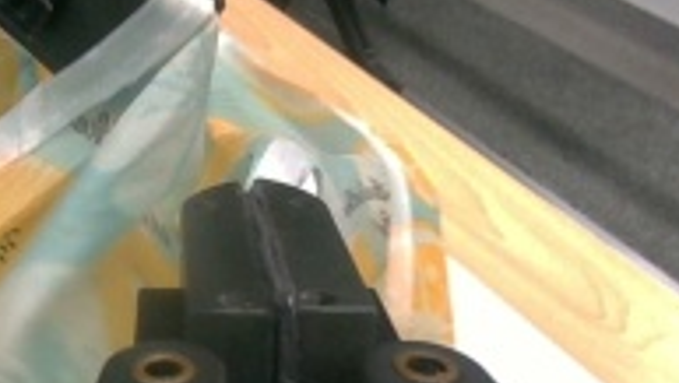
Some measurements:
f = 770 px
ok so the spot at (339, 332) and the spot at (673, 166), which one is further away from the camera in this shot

the spot at (673, 166)

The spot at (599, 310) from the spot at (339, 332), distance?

~0.42 m

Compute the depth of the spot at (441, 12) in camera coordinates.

~1.79 m

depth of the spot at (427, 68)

~1.65 m

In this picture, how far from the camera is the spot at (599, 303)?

~0.47 m

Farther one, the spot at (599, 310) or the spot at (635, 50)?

the spot at (635, 50)

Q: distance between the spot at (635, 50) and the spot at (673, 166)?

~0.34 m

